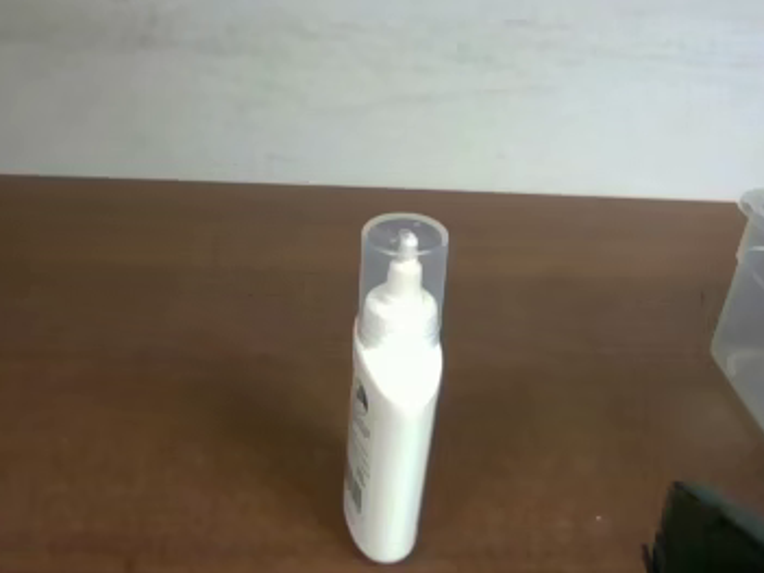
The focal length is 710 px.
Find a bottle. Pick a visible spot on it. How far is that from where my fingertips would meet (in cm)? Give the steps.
Where the fingertips would meet: at (313, 524), depth: about 9.5 cm
Bottle: at (397, 351), depth: about 24.5 cm
Ahead = object depth - fingertip depth = 24.5 - 9.5 = 15.0 cm
Right of the fingertips: about 2.7 cm
Down from the fingertips: about -0.7 cm
Straight-line distance = sqrt(ahead^2 + right^2 + down^2) = sqrt(15.0^2 + 2.7^2 + (-0.7)^2) = 15.3 cm
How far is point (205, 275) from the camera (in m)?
0.48
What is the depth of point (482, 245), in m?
0.54
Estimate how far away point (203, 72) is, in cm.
57.7
